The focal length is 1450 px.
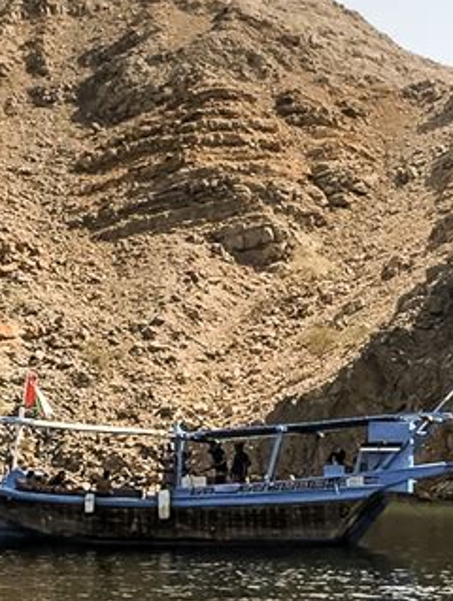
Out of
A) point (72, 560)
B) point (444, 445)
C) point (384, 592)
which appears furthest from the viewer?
point (444, 445)

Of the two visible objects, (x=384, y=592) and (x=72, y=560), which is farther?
(x=72, y=560)

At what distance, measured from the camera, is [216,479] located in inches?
1956

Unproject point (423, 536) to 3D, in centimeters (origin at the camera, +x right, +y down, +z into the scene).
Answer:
(646, 773, 4752)

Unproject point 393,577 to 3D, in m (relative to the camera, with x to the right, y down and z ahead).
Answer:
(4.26, 7.07, 36.88)

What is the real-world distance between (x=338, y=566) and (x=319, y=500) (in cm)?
555

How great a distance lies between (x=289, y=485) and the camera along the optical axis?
45998 millimetres

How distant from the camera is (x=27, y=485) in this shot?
48.5 meters

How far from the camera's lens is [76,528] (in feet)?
155

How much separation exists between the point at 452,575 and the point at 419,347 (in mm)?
32119

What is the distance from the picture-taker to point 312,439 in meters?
67.7

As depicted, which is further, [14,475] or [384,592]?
[14,475]

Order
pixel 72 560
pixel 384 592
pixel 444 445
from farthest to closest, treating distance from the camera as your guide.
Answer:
1. pixel 444 445
2. pixel 72 560
3. pixel 384 592

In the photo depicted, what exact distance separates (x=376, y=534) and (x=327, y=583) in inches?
523

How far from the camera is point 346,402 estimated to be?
68.5 metres

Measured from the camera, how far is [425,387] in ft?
217

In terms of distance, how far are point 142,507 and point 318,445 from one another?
20970 millimetres

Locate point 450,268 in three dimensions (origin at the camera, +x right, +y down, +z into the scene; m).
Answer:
(11.04, -1.56, 72.46)

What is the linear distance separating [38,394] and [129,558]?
24.8 ft

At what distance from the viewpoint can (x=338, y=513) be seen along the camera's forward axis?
45.5 metres

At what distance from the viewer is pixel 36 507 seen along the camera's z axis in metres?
47.9

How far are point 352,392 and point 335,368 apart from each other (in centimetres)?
413

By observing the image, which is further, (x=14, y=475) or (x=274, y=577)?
(x=14, y=475)
